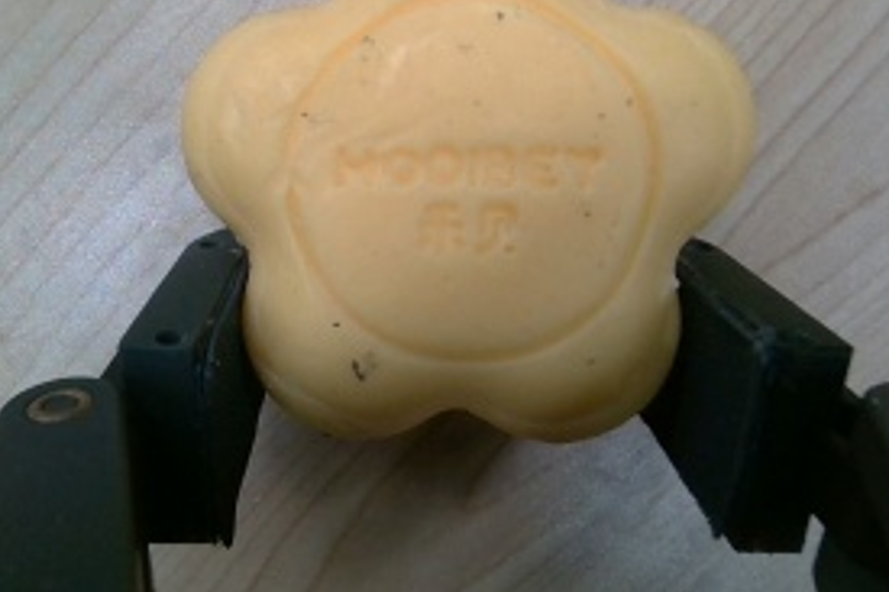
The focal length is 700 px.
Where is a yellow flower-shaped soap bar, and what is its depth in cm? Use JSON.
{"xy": [467, 131], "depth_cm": 6.0}
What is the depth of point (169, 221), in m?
0.108
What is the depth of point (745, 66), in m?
0.101
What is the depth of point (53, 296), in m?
0.110
